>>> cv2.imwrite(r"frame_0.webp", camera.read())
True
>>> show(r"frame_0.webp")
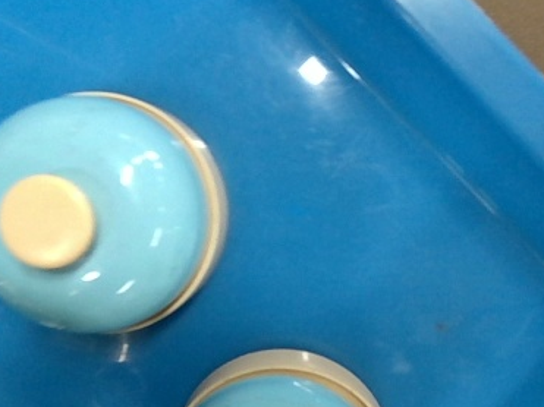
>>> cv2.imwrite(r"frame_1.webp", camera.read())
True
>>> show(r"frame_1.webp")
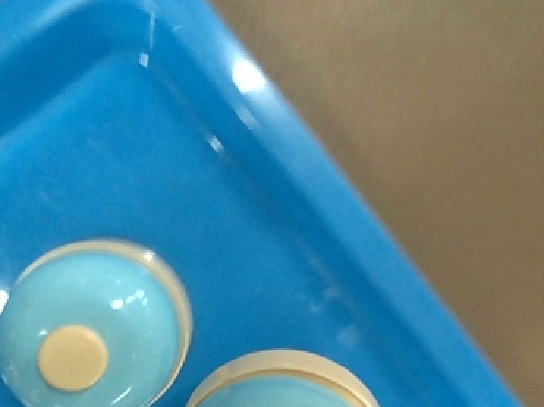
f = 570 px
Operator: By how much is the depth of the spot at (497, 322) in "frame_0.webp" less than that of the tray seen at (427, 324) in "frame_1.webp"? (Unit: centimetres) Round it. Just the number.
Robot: 3
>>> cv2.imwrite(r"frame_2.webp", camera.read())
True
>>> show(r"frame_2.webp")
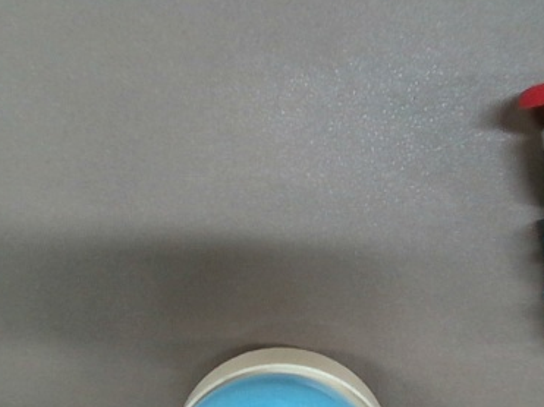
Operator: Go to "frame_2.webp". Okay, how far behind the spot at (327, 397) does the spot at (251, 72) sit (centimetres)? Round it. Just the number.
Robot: 4
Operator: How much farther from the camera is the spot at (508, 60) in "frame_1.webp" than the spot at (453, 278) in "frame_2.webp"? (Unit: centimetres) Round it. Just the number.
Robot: 5
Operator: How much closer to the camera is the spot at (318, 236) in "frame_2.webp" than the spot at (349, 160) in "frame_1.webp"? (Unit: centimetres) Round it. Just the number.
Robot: 5
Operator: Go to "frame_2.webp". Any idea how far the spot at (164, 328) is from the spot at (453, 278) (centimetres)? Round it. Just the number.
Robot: 9
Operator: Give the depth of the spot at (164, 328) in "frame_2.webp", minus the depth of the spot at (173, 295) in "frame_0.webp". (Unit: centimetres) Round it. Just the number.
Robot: 3
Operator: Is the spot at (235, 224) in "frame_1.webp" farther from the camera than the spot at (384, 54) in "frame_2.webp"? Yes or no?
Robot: Yes.
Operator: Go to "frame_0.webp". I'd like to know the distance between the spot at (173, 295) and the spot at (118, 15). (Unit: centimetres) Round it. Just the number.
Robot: 8
